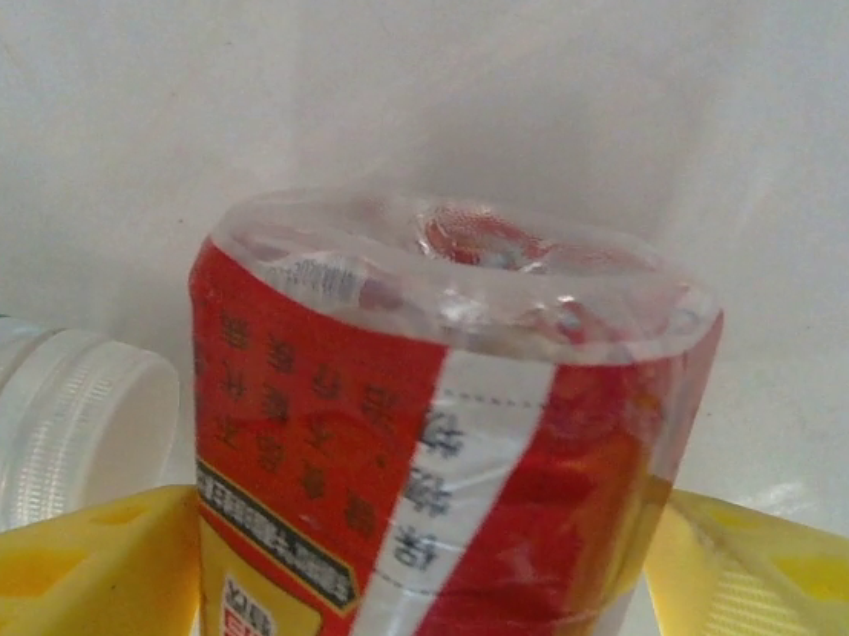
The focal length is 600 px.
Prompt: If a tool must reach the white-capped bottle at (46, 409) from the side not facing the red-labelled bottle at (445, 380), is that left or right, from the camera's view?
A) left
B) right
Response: A) left

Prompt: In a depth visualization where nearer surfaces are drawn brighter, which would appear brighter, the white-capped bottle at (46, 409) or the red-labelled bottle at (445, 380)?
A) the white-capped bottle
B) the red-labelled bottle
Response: B) the red-labelled bottle

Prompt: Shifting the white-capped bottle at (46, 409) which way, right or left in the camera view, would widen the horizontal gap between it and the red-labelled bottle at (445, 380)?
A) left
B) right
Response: A) left

